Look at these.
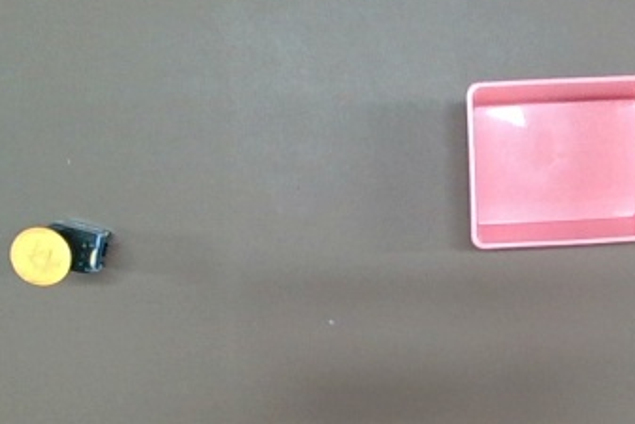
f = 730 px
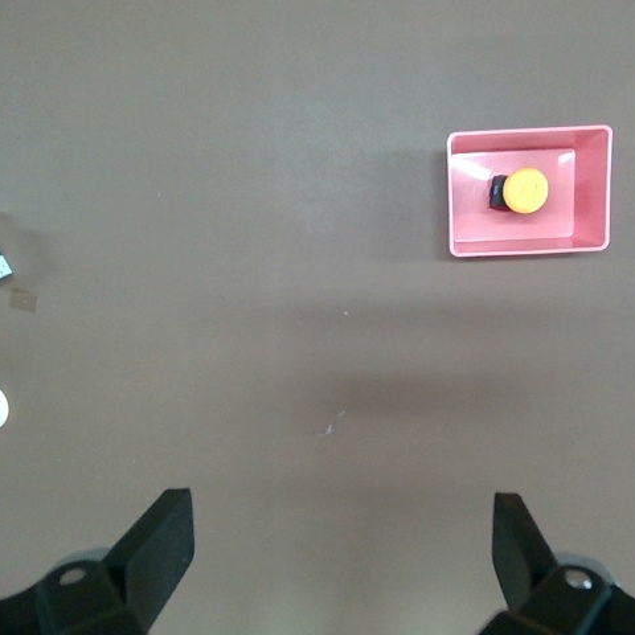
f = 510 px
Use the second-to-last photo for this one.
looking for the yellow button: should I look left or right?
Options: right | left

left

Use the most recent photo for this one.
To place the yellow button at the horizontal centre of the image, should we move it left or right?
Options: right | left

left

